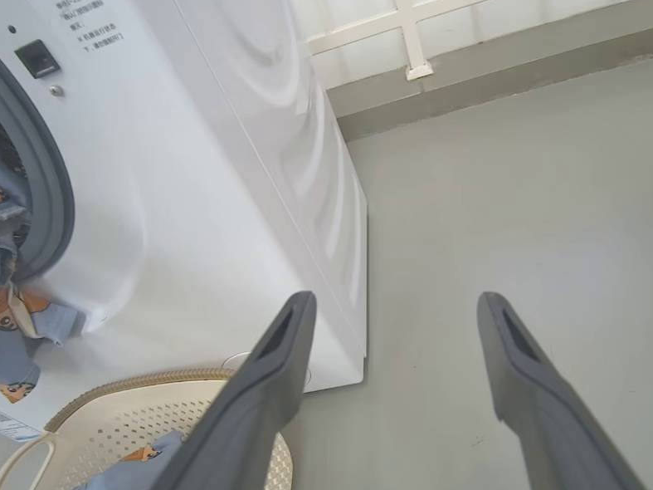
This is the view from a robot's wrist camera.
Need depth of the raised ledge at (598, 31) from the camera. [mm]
896 mm

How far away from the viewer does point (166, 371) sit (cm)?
51.2 cm

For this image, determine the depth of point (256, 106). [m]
0.385 m

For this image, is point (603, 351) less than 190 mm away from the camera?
no

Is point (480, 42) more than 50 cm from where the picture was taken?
yes

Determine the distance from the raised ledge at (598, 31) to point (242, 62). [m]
0.967 m

